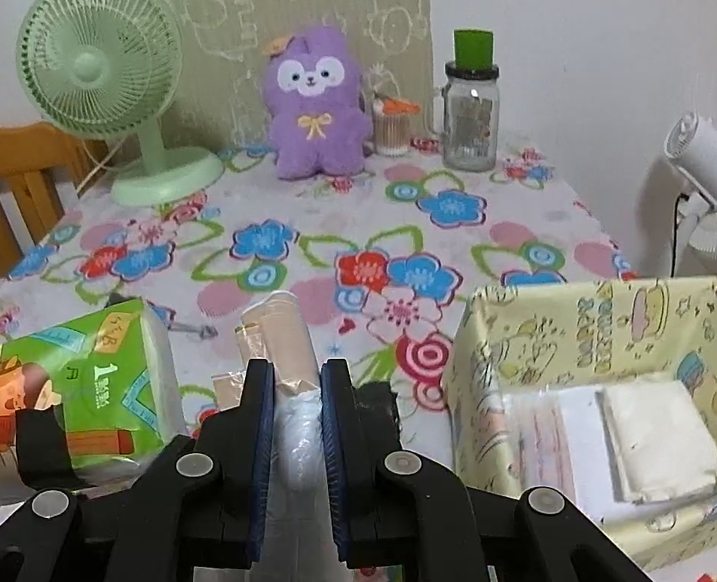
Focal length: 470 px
<question>I'd like the distance from the camera to the spot at pixel 670,446. (Unit: millimeters)</question>
<answer>232 mm</answer>
<question>How far is the spot at pixel 295,286 from me, looking through this camera (millimeters)?</question>
<answer>429 mm</answer>
<question>Estimate the true distance between the spot at pixel 592,565 and the spot at pixel 541,136. (Unit: millimeters)</question>
<answer>783 mm</answer>
<question>Roughly how far is the spot at pixel 471,87 from the spot at pixel 310,137 in the actual scene (millimeters)?</question>
<answer>220 mm</answer>
<question>how much behind the spot at pixel 567,385 is the spot at pixel 471,87
(Unit: millimeters)</question>
<answer>239 mm</answer>
